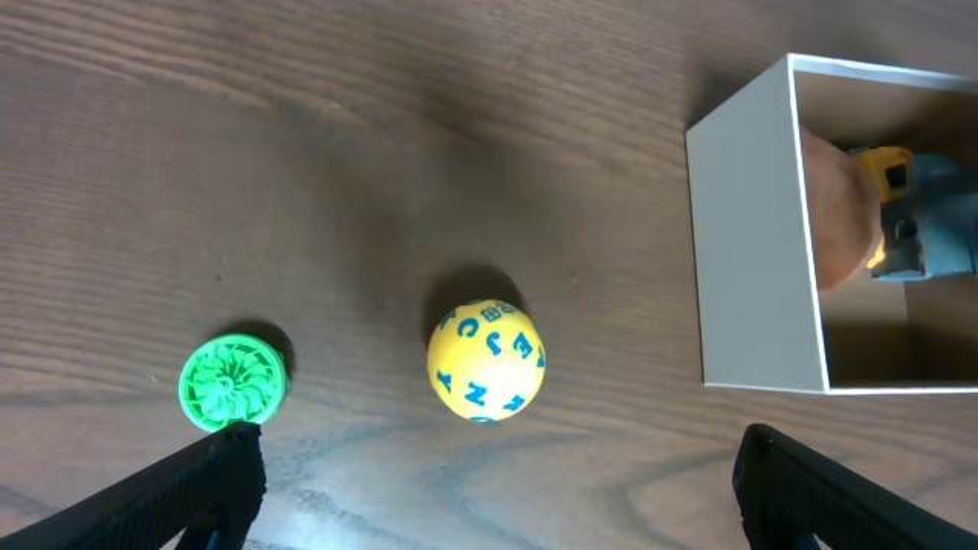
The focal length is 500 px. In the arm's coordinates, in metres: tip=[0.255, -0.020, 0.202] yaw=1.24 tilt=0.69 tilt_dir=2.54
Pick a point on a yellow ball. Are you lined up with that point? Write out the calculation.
Yellow ball: pixel (485, 361)
Where the gripper would land if lowered vertically: (413, 399)
Offset right in the picture ≈ 0.030 m
Offset up in the picture ≈ 0.022 m
Picture right, in the arm's axes = (cos(yaw), sin(yaw)) = (cos(1.24), sin(1.24)) = (0.325, 0.946)
Picture up, in the arm's axes = (-sin(yaw), cos(yaw)) = (-0.946, 0.325)
Move = offset right × picture right + offset up × picture up = 0.030 × (0.325, 0.946) + 0.022 × (-0.946, 0.325) = (-0.011, 0.036) m
Goal = tip + move = (0.255, -0.020) + (-0.011, 0.036) = (0.244, 0.016) m
Length of the move = √((-0.011)² + 0.036²) = 0.038 m
Lined up (within 0.02 m)? 0.038 ≥ 0.02, so no
